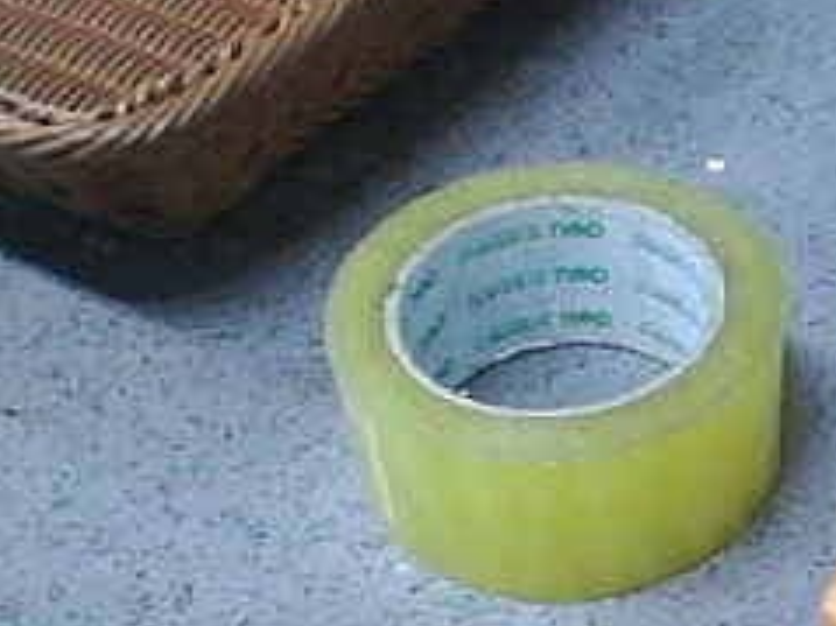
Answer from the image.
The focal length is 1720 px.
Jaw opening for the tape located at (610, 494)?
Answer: 0.10 m
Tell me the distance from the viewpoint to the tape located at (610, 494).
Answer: 0.39 m
